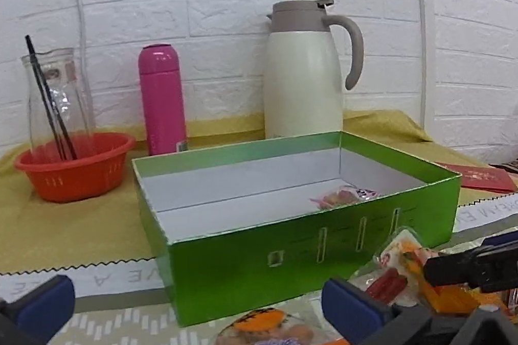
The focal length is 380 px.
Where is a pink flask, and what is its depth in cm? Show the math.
Pixel: (162, 97)
Opposite edges: (142, 101), (183, 96)
Size in the image = √((183 - 142)² + (101 - 96)²) = 41 px
Real size ≈ 6.3 cm
Depth = focal length × real size / size in the image = 380 × 6.3 / 41 = 58.4 cm
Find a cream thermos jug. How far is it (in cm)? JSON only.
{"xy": [305, 76], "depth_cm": 54.6}
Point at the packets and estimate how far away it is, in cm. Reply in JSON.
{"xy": [410, 271], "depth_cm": 25.4}
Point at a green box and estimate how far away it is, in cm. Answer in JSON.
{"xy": [292, 250], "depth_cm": 26.2}
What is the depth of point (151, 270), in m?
0.33
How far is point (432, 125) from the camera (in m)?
0.73
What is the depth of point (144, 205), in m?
0.35
